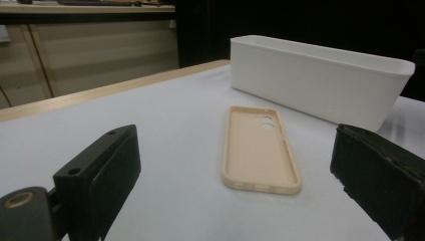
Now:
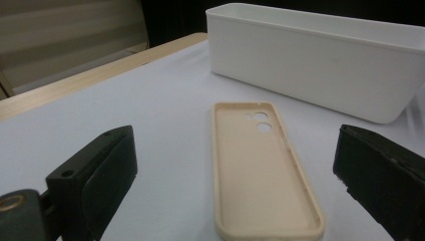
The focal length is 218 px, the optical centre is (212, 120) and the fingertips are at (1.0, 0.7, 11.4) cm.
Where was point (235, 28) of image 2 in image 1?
[251, 52]
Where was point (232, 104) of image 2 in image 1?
[244, 109]
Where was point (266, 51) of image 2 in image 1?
[274, 70]
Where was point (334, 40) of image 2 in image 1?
[325, 63]
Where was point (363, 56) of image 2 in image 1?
[348, 76]
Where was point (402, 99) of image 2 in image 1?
[382, 111]
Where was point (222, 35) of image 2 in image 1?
[241, 58]
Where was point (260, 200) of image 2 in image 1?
[256, 167]
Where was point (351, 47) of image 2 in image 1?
[338, 68]
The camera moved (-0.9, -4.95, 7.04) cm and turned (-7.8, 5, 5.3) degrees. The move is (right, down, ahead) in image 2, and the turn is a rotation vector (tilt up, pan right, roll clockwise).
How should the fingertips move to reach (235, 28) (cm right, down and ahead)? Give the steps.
Same point in image 1: (251, 52)
Lens distortion: small
Without the rotation = (251, 52) rotated by (7.8, -5, -5.3) degrees = (225, 16)
Parallax in y = 16 − 28 = -12 px
Pixels from centre = 16 − 120 = -104 px
Depth = (focal length × move down − pixels from centre × move ahead) / parallax = (218 × (-4.95) − (-104) × 7.04) / (-12) = (-1079.1 − (-732.16)) / (-12) = -346.94 / (-12) = 28.9 cm
Right of the camera = (x − centre x) × depth / focal length = (235 − 212) × 28.9 / 218 = 3.0 cm
Down from the camera = (y − centre y) × depth / focal length = (28 − 120) × 28.9 / 218 = -12.2 cm
Offset = (right, down, depth) − fingertips = (3.0, -12.2, 28.9) − (1.0, 0.7, 11.4) = (2.0, -12.9, 17.5) cm
If I closed now, would that point be between the fingertips? no
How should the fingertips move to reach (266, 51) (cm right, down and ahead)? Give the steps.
Same point in image 1: (274, 70)
Lens distortion: small
Without the rotation = (274, 70) rotated by (7.8, -5, -5.3) degrees = (250, 34)
Parallax in y = 34 − 51 = -17 px
Pixels from centre = 34 − 120 = -86 px
Depth = (focal length × move down − pixels from centre × move ahead) / parallax = (218 × (-4.95) − (-86) × 7.04) / (-17) = (-1079.1 − (-605.44)) / (-17) = -473.66 / (-17) = 27.9 cm
Right of the camera = (x − centre x) × depth / focal length = (266 − 212) × 27.9 / 218 = 6.9 cm
Down from the camera = (y − centre y) × depth / focal length = (51 − 120) × 27.9 / 218 = -8.8 cm
Offset = (right, down, depth) − fingertips = (6.9, -8.8, 27.9) − (1.0, 0.7, 11.4) = (5.9, -9.5, 16.5) cm
If I closed now, would that point be between the fingertips? no
